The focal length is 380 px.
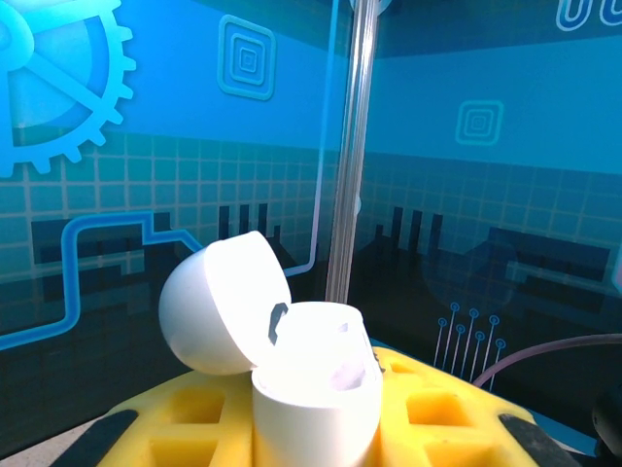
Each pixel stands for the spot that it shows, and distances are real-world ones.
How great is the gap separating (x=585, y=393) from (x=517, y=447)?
2.342 feet

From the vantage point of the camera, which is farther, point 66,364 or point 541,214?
point 541,214

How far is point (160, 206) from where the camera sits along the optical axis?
55.7cm

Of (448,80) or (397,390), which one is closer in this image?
(397,390)

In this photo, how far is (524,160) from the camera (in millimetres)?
623

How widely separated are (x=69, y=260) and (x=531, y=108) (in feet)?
2.357

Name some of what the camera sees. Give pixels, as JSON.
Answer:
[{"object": "open white case", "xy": [311, 390]}]

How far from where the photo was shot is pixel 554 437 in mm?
592

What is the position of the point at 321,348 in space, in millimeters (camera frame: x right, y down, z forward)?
(2, 20, 67)

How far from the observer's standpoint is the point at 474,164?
0.677 metres

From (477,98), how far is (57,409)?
0.805 metres

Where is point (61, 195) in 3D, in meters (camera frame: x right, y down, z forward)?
(-0.305, -0.046, 0.459)

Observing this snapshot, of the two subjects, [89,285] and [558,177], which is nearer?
[89,285]

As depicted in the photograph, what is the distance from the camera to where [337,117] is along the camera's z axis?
0.804 meters

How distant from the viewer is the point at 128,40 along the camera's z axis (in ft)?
1.576

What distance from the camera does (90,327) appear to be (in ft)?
1.686

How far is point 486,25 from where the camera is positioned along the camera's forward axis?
64.0cm

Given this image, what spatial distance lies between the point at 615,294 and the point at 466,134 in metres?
0.344
